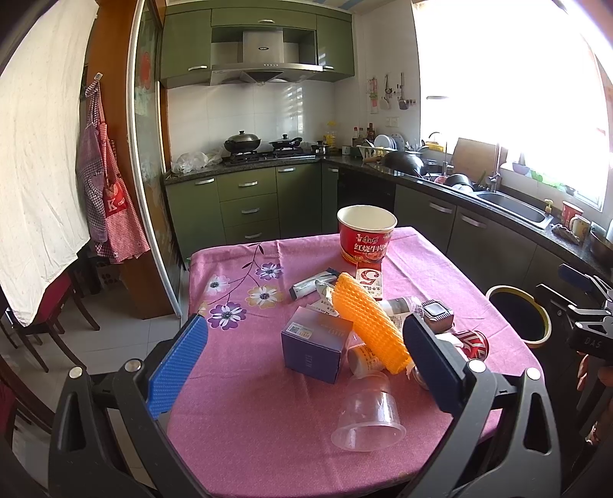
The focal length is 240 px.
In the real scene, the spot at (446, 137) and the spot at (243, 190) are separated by 158 cm, point to point.
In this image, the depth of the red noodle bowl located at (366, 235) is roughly 47 cm.
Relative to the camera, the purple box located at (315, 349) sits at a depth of 25 cm.
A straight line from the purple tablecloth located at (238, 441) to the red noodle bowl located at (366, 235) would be 42 cm long.
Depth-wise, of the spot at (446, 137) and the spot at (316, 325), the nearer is the spot at (316, 325).
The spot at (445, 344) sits 8 cm from the camera.
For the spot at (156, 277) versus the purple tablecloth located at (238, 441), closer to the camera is the purple tablecloth located at (238, 441).
